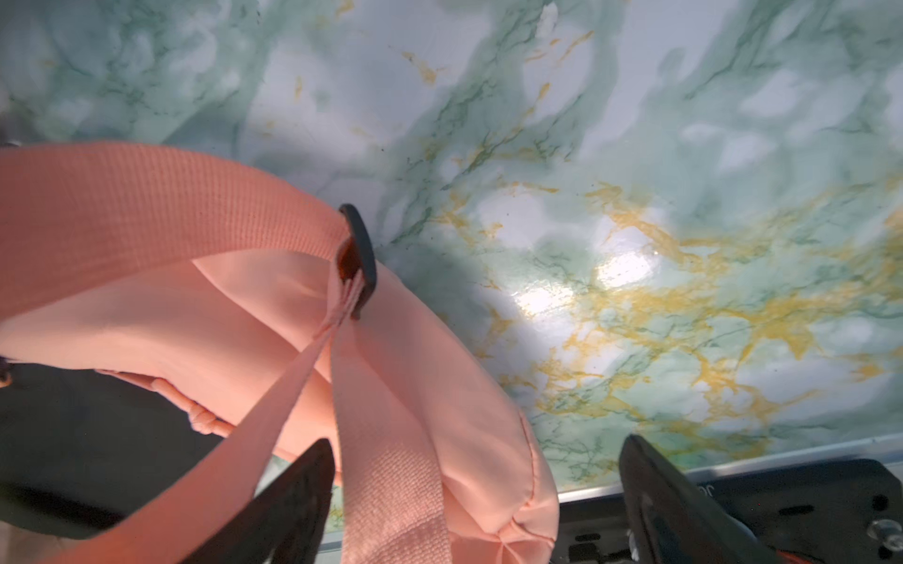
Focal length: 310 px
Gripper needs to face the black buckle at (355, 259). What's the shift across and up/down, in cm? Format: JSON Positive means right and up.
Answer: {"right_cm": -4.6, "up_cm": 3.8}
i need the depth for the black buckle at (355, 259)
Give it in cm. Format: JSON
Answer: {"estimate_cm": 12.5}
